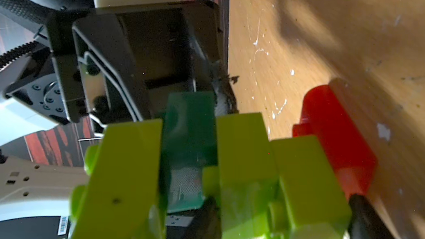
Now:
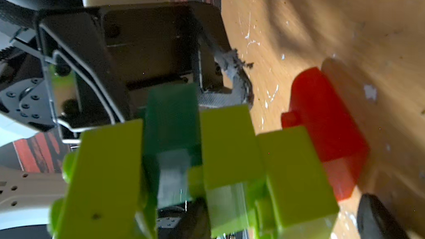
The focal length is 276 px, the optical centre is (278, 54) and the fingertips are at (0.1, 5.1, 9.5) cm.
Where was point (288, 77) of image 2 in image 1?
[297, 92]
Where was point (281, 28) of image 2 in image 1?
[291, 43]
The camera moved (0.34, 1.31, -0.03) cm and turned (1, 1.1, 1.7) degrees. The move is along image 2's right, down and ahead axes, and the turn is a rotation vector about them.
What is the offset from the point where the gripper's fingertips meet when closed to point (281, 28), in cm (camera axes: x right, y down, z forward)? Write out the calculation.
Same point in image 1: (291, 43)
Lens distortion: small, but non-square pixels can throw off triangulation
Depth by eye ≈ 19.0 cm
Right of the camera = (x - centre x) · depth / focal length = (281 - 278) · 19.0 / 276 = 0.2 cm
Down from the camera = (y - centre y) · depth / focal length = (28 - 54) · 19.0 / 276 = -1.8 cm
Offset = (right, down, depth) - fingertips = (0.2, -1.8, 19.0) - (0.1, 5.1, 9.5) = (0.1, -6.9, 9.5) cm
Would the fingertips close on that exact spot? no
